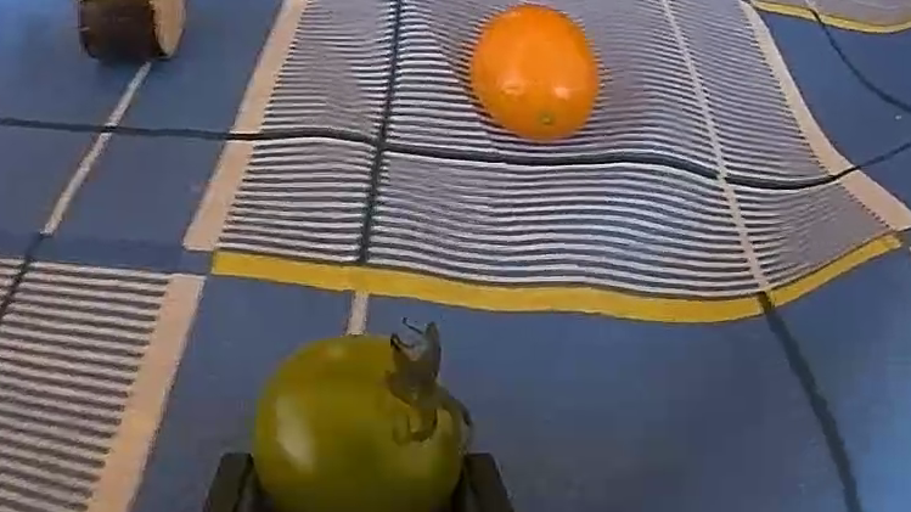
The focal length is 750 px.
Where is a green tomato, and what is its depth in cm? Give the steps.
Location: (354, 453)
Opposite edges: (253, 461), (467, 416)
Size in pixels = sqrt((467 - 253)^2 + (461 - 416)^2) = 219 px
Real size ≈ 3.3 cm
Depth = focal length * real size / size in pixels = 750 * 3.3 / 219 = 11.3 cm
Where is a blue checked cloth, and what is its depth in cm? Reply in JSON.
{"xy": [614, 400], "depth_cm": 14.0}
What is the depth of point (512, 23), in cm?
18.6
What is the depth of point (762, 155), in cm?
19.0
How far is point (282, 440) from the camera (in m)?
0.11
